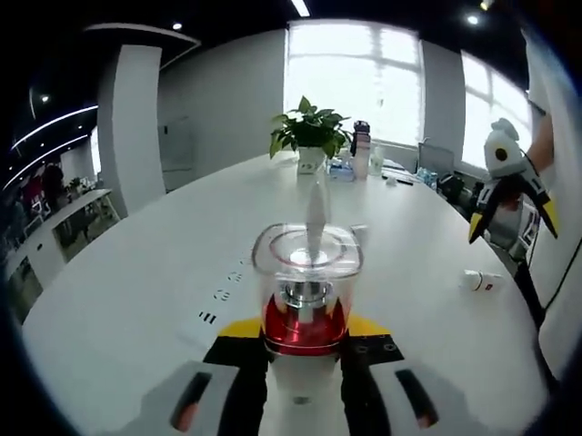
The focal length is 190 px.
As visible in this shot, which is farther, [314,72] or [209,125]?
[209,125]

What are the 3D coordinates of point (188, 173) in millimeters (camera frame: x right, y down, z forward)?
(-1772, -896, 2595)

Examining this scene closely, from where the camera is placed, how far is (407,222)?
1.449 feet

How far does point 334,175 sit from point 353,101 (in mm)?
1728

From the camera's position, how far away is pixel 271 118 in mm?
2067

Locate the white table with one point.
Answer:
[137,300]

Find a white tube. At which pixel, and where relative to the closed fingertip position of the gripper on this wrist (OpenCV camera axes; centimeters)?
(315, 211), offset (0.9, -5.9, -4.0)

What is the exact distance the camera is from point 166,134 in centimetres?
227.7

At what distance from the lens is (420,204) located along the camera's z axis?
0.567 metres

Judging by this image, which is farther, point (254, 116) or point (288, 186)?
point (254, 116)

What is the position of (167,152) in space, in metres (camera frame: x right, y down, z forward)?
(-2.176, -1.286, 2.416)

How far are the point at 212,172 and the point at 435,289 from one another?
114.40 inches

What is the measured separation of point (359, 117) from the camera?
6.260 ft

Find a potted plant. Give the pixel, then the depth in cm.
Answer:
(310, 134), 79.9 cm

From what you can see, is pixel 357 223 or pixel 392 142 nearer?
pixel 357 223

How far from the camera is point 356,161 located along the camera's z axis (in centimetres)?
79.2

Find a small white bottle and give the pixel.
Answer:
(482, 280)

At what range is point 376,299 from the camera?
241mm

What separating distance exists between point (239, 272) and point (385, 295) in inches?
8.78

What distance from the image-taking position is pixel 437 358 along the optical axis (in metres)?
0.144
